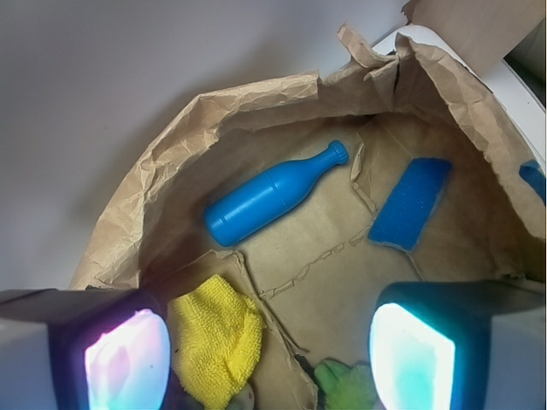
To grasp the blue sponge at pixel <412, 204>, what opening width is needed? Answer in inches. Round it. 1
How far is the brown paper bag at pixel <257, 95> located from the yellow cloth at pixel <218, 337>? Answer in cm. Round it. 15
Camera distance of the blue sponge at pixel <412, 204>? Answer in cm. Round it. 18
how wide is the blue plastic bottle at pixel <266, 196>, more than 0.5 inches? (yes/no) yes
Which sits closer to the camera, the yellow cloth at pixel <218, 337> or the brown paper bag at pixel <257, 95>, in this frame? brown paper bag
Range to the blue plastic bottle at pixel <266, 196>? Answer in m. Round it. 0.19
